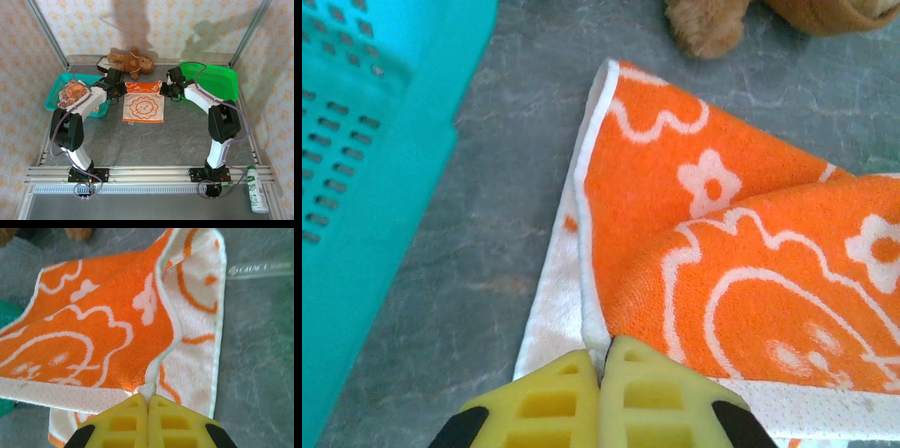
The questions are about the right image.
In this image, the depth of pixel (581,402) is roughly 6.6 cm.
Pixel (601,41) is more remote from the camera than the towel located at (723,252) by 4.1 cm.
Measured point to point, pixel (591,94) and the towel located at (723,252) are 11.6 cm apart.
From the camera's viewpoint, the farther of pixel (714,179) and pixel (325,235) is pixel (714,179).
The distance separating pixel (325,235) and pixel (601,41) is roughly 18.8 cm.
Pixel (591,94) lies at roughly 21.4 cm from the camera.
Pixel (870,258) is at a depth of 22.9 cm.
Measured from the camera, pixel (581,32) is 22.5 cm away.
